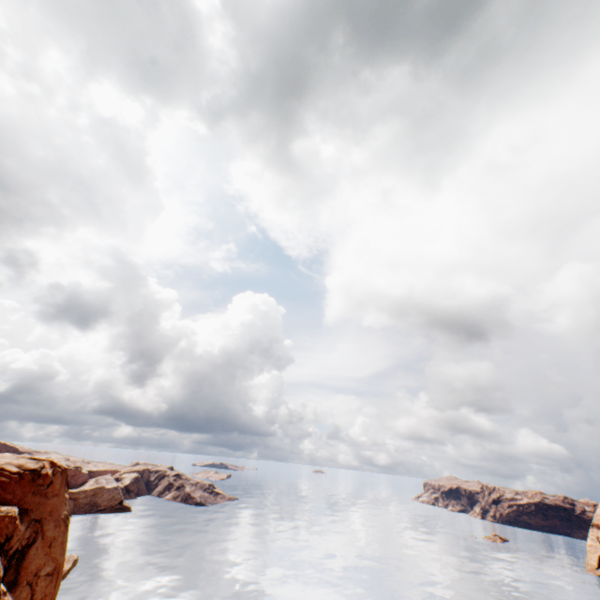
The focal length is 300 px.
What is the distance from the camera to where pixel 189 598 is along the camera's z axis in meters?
49.6

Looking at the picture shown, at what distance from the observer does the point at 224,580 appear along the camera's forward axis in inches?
2249

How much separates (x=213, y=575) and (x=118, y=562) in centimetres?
1971

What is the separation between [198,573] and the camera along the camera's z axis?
59.2m

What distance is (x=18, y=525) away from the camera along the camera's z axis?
32.6 metres

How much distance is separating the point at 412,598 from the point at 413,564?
22.0m

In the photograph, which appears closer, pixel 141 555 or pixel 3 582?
pixel 3 582

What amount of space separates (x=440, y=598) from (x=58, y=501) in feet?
229

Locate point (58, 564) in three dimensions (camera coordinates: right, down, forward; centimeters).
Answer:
(-3040, 3335, 3778)

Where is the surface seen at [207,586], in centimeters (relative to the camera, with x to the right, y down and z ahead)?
(-1671, 5182, 5428)

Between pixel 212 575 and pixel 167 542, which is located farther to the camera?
pixel 167 542

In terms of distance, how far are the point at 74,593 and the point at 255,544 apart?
1715 inches

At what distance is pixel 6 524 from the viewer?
1238 inches

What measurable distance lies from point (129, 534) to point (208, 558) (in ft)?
84.0

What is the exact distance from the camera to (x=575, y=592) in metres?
67.8

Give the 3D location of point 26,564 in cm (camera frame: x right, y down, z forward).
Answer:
(-3106, 3010, 3409)

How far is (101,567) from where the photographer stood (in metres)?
57.4

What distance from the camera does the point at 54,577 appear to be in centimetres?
3697

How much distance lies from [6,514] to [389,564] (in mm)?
80058

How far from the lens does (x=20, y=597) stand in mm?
32656

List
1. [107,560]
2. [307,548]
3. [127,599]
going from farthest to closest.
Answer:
1. [307,548]
2. [107,560]
3. [127,599]

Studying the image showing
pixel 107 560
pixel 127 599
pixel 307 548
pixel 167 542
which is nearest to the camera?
pixel 127 599

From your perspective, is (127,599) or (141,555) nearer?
(127,599)
